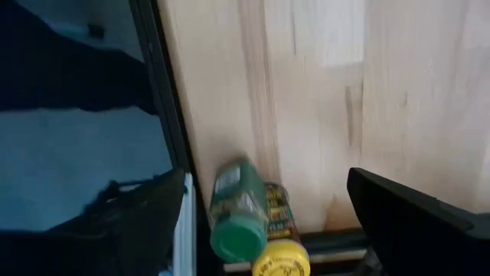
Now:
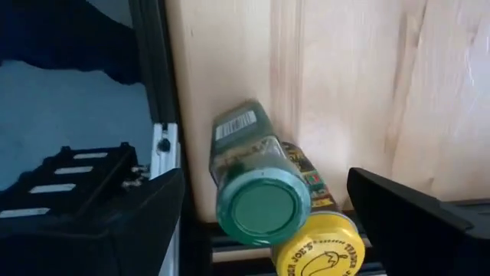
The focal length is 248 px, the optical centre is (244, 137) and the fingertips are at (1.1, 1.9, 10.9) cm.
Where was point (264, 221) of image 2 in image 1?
[239, 249]
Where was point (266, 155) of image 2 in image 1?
[241, 208]
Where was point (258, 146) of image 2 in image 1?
[237, 201]
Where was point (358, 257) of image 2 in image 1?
[305, 269]
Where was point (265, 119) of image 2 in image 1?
[246, 175]
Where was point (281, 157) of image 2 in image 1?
[250, 210]
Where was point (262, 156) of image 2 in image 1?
[238, 208]
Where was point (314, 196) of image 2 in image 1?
[280, 228]
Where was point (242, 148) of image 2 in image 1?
[228, 200]
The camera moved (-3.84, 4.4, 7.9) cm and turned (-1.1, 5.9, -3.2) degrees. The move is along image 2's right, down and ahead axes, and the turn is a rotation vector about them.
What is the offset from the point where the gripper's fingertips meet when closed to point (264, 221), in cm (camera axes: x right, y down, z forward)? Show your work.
Match in image 1: (239, 249)
Lens distortion: small
Without the rotation = (239, 249) rotated by (1.1, -5.9, 3.2) degrees = (207, 243)
Shift in x = 207 - 264 = -57 px
Pixels from centre = 207 - 244 = -37 px
Depth = (focal length × move right - pixels from centre × move ahead) / shift = (248 × (-3.84) - (-37) × 7.9) / (-57) = (-952.32 - (-292.3)) / (-57) = -660.02 / (-57) = 11.6 cm
Right of the camera = (x - centre x) × depth / focal length = (264 - 244) × 11.6 / 248 = 0.9 cm
Down from the camera = (y - centre y) × depth / focal length = (221 - 137) × 11.6 / 248 = 3.9 cm
Offset = (right, down, depth) - fingertips = (0.9, 3.9, 11.6) - (1.1, 1.9, 10.9) = (-0.2, 2.0, 0.7) cm
Between the fingers? no
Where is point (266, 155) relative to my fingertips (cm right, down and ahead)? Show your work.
Match in image 1: (241, 208)
Lens distortion: small
Without the rotation = (241, 208) rotated by (1.1, -5.9, 3.2) degrees = (212, 202)
Shift in x = 212 - 266 = -54 px
Pixels from centre = 212 - 244 = -32 px
Depth = (focal length × move right - pixels from centre × move ahead) / shift = (248 × (-3.84) - (-32) × 7.9) / (-54) = (-952.32 - (-252.8)) / (-54) = -699.52 / (-54) = 13.0 cm
Right of the camera = (x - centre x) × depth / focal length = (266 - 244) × 13.0 / 248 = 1.2 cm
Down from the camera = (y - centre y) × depth / focal length = (155 - 137) × 13.0 / 248 = 0.9 cm
Offset = (right, down, depth) - fingertips = (1.2, 0.9, 13.0) - (1.1, 1.9, 10.9) = (0.1, -1.0, 2.1) cm
Between the fingers? no
